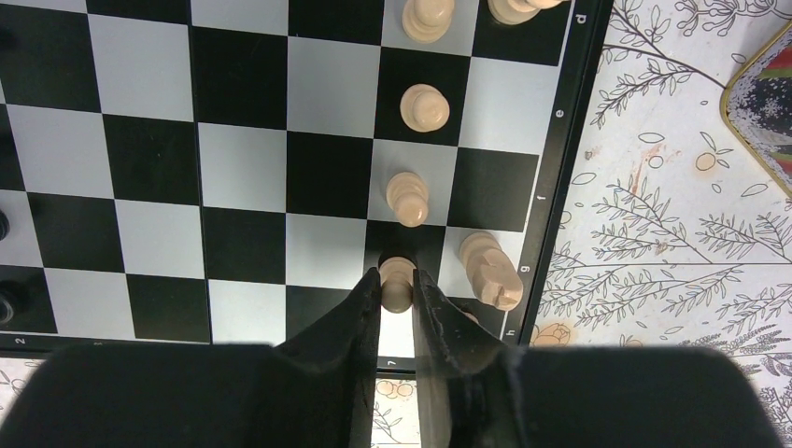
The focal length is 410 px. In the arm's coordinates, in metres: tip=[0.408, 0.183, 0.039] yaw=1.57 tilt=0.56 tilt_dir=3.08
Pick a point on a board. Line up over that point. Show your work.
Board: at (207, 140)
Going straight down, the gripper lands at: (397, 278)
Offset right in the image ≈ -0.068 m
Offset up in the image ≈ 0.049 m
Image right, in the arm's axes = (cos(yaw), sin(yaw)) = (cos(1.57), sin(1.57)) = (0.001, 1.000)
Image up, in the arm's axes = (-sin(yaw), cos(yaw)) = (-1.000, 0.001)
Move = offset right · image right + offset up · image up = -0.068 · (0.001, 1.000) + 0.049 · (-1.000, 0.001) = (-0.049, -0.068) m
New position = tip + move = (0.408, 0.183) + (-0.049, -0.068) = (0.359, 0.115) m
Distance to move = √((-0.049)² + (-0.068)²) = 0.084 m
Lined up to begin with (within 0.02 m)? 0.084 ≥ 0.02, so no
